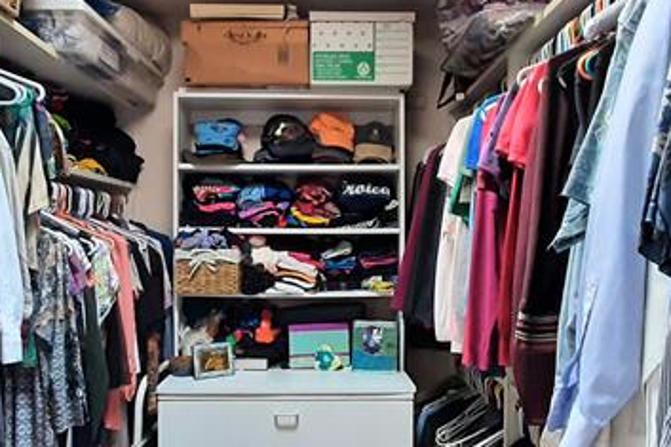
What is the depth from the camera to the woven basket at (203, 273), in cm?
219.9
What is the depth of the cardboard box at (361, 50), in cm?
220.5
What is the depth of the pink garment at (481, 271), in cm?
120.8
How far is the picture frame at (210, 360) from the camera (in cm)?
214.8
